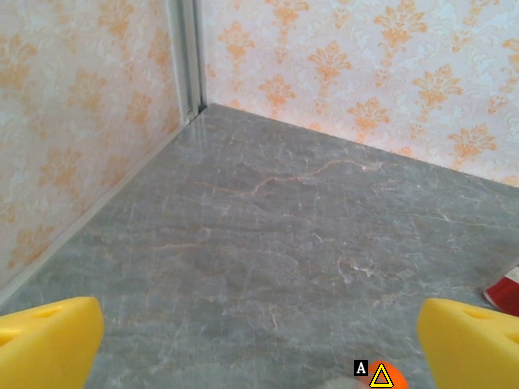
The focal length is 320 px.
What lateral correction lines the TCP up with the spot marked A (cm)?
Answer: 8.8 centimetres right or so.
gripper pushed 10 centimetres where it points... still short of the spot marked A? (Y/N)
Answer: N.
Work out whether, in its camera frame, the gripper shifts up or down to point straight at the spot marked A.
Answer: Go down.
